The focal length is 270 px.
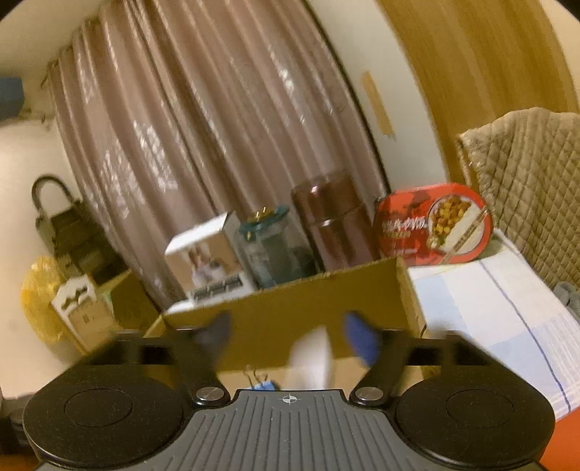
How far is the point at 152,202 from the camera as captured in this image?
4.879 feet

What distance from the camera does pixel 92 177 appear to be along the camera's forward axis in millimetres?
1461

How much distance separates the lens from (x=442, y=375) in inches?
2.31

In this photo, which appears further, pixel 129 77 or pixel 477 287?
pixel 129 77

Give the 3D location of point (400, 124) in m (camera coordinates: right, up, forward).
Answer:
(0.300, 0.343, 0.634)

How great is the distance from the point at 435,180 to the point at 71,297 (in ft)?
5.576

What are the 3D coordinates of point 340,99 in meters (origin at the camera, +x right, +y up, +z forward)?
(0.241, 0.719, 1.136)

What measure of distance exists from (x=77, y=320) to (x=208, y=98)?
1311 mm

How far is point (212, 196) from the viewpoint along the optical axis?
4.385 feet

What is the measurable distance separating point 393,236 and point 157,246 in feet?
5.070

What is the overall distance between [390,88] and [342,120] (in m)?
0.669

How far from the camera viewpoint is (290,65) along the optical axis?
1.069 metres

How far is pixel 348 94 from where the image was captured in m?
1.089

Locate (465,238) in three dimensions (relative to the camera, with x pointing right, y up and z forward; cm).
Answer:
(27.8, 2.0, 36.3)

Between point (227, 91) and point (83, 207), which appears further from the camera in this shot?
point (83, 207)

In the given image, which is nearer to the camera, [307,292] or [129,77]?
[307,292]

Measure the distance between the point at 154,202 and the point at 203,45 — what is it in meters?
0.964

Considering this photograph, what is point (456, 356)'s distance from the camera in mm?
70

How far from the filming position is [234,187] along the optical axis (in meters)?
1.373

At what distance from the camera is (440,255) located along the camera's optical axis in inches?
15.70

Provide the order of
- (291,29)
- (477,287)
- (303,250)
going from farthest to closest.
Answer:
(291,29) > (303,250) > (477,287)

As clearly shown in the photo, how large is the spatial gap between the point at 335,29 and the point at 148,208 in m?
1.392

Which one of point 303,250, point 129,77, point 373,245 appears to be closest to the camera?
point 373,245
